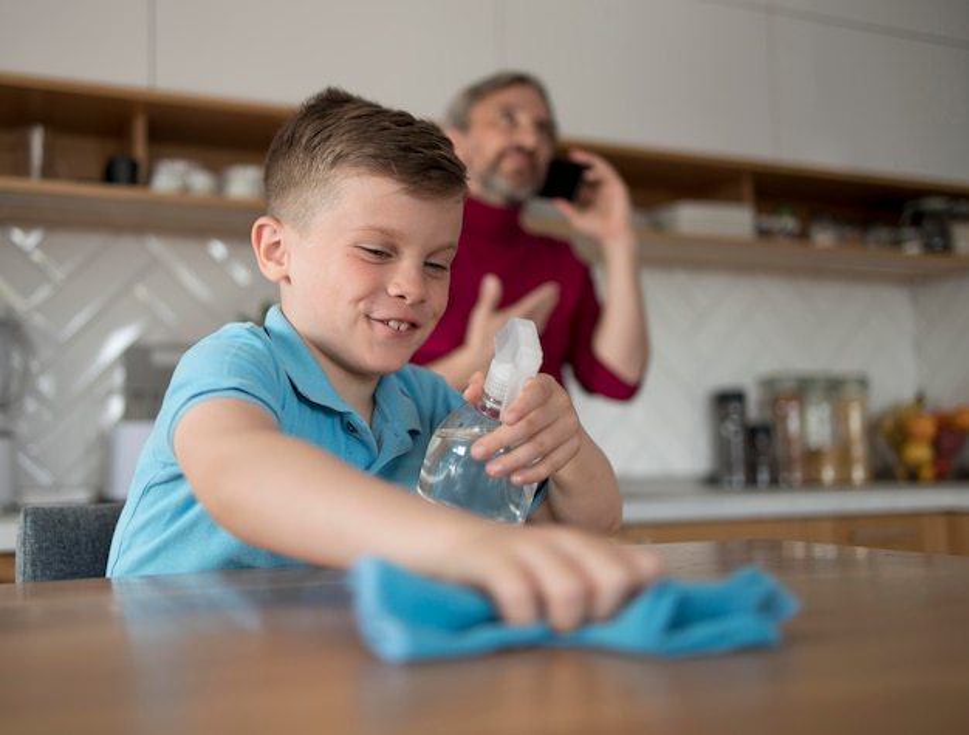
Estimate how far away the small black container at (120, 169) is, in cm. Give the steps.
Endpoints: (104, 169), (138, 169)
Real span ≈ 7.0 cm
Apparent span = 138 - 104 = 34 px
Focal length ≈ 1020 px
Distance = focal length * real span / apparent span = 1020 * 7.0 / 34 = 210.0 cm
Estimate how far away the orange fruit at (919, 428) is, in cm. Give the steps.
Endpoints: (905, 426), (937, 426)
Real span ≈ 9.2 cm
Apparent span = 937 - 905 = 32 px
Distance = focal length * real span / apparent span = 1020 * 9.2 / 32 = 293.2 cm
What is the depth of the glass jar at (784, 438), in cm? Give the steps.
Endpoints: (781, 375), (788, 487)
Real span ≈ 31.0 cm
Apparent span = sqrt((788 - 781)^2 + (487 - 375)^2) = 112 px
Distance = focal length * real span / apparent span = 1020 * 31.0 / 112 = 282.3 cm
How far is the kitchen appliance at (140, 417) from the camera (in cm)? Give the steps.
Endpoints: (172, 343), (106, 499)
Real span ≈ 36.4 cm
Apparent span = sqrt((172 - 106)^2 + (499 - 343)^2) = 169 px
Distance = focal length * real span / apparent span = 1020 * 36.4 / 169 = 219.7 cm
